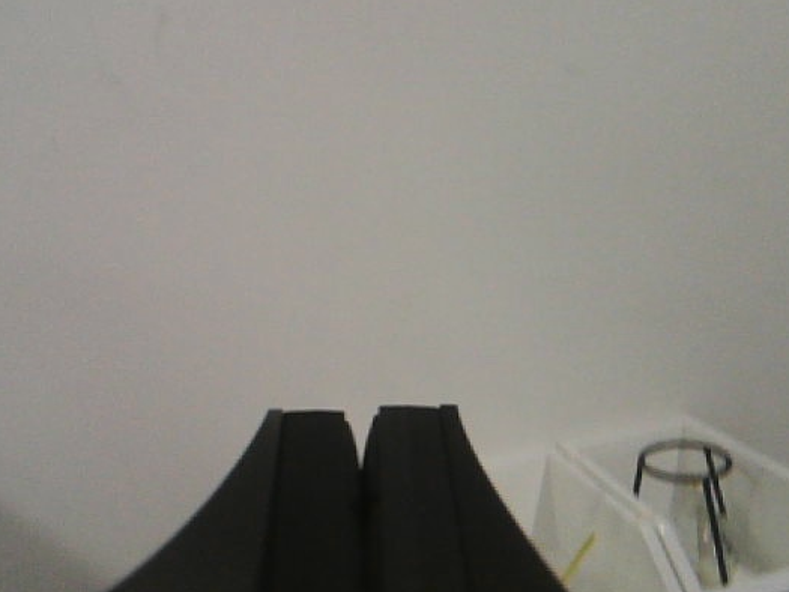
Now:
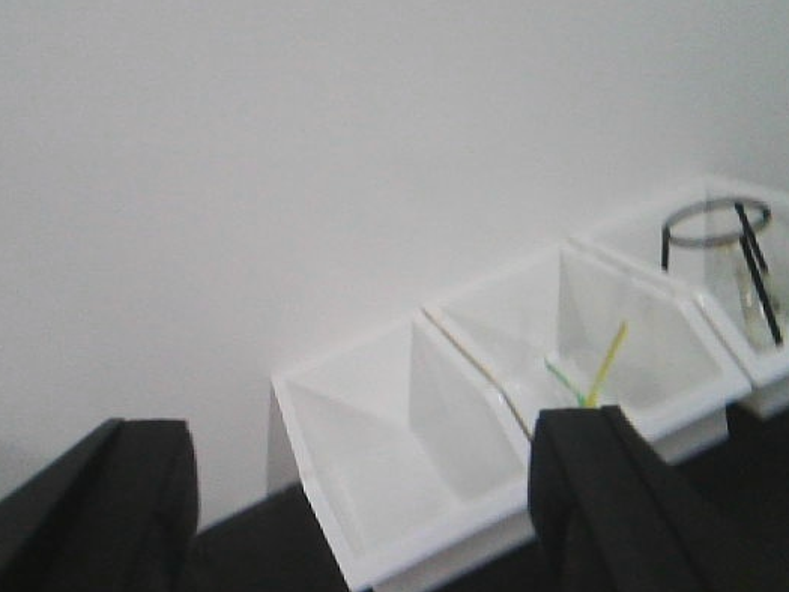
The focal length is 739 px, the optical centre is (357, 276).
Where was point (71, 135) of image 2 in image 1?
[159, 269]
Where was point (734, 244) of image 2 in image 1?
[698, 484]
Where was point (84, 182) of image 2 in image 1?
[159, 309]
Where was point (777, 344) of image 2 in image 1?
[723, 584]
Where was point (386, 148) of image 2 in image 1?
[415, 333]
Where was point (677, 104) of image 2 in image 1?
[666, 349]
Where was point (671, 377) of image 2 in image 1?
out of view
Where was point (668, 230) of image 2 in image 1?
[643, 458]
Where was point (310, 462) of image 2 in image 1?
out of view
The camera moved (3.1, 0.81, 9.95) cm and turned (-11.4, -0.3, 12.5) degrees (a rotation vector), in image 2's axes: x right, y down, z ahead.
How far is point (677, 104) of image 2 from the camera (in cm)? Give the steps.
In image 1: (666, 349)
Lens distortion: small
Without the rotation = (666, 349) rotated by (11.4, 0.3, -12.5) degrees = (666, 133)
Disparity in y = 133 - 104 = 29 px
Pixels from centre = 133 - 276 = -143 px
Depth = (focal length * move down - pixels from centre * move ahead) / disparity = (739 * 0.81 - (-143) * 9.95) / 29 = (598.59 - (-1422.85)) / 29 = 2021.44 / 29 = 69.7 cm
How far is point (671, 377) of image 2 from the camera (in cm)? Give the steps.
In image 1: out of view, so can't triangulate
Depth by eye ~ 58.5 cm
